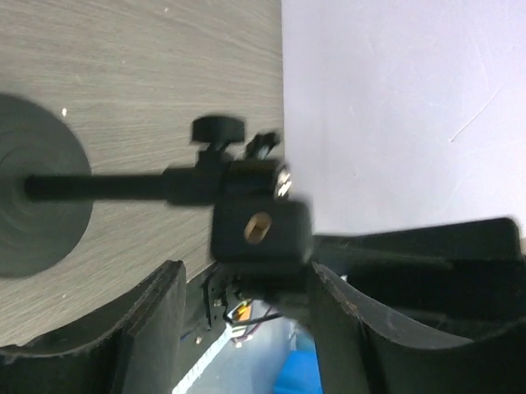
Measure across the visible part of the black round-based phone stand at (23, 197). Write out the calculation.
Actual span ≈ 10.9 cm
Edge pixels: (23, 99), (23, 276)
Apparent span = 276 - 99 = 177 px
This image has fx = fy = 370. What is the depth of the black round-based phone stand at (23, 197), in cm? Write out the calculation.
Distance = focal length * actual span / apparent span = 370 * 10.9 / 177 = 22.8 cm
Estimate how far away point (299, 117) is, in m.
0.743
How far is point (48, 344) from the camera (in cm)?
6.8
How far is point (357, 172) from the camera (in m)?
0.740
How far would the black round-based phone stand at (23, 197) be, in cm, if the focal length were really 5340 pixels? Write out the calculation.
Distance = focal length * actual span / apparent span = 5340 * 10.9 / 177 = 328.8 cm
